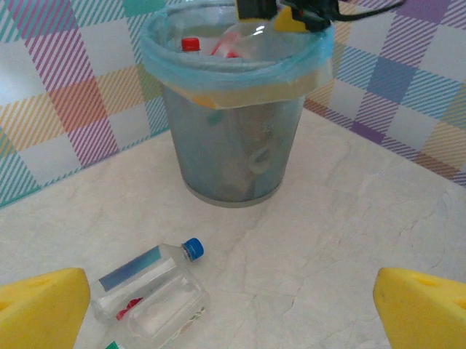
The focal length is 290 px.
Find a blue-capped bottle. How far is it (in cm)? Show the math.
Pixel: (133, 281)
Opposite edges: (134, 259), (155, 290)
Apparent span = √((155 - 134)² + (290 - 259)²) = 37 px
Real span ≈ 5.2 cm
Depth = focal length × real span / apparent span = 290 × 5.2 / 37 = 40.8 cm
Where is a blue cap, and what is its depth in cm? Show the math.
Pixel: (194, 249)
Opposite edges: (189, 240), (198, 256)
Apparent span = √((198 - 189)² + (256 - 240)²) = 18 px
Real span ≈ 2.8 cm
Depth = focal length × real span / apparent span = 290 × 2.8 / 18 = 45.1 cm
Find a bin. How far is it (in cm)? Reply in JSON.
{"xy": [234, 119], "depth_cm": 38.6}
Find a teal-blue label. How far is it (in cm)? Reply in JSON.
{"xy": [141, 262], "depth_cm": 39.6}
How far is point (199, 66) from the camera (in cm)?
32.5
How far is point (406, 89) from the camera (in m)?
0.64
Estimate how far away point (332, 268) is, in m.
0.45
